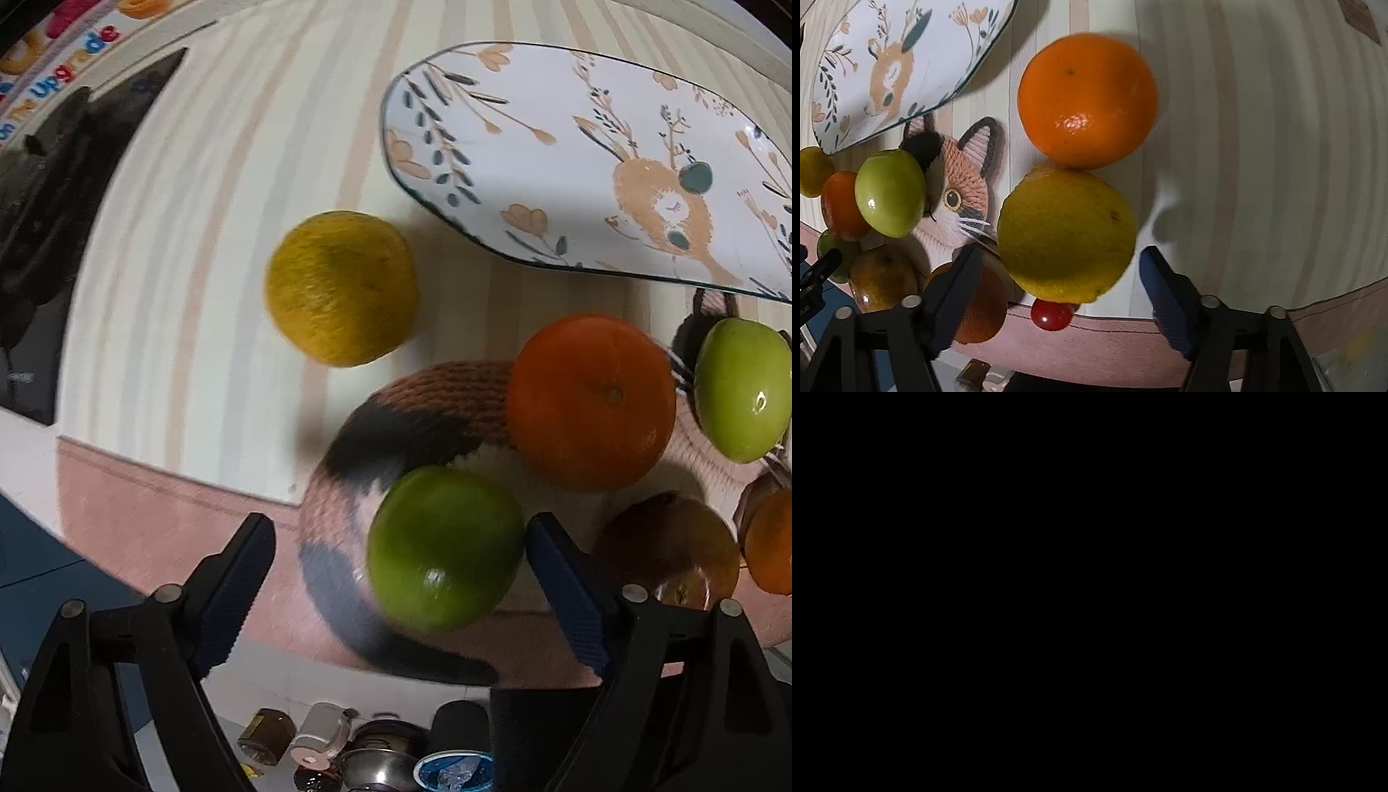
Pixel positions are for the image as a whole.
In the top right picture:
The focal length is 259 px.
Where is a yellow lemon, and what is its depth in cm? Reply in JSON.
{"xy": [1066, 232], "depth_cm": 9.5}
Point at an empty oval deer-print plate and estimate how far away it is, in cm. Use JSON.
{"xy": [915, 36], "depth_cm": 15.8}
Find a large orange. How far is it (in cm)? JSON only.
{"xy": [1087, 99], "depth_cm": 9.3}
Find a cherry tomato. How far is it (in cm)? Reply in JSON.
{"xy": [1051, 313], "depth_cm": 13.9}
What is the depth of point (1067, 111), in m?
0.10
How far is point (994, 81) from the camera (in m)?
0.15
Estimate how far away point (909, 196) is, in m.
0.14
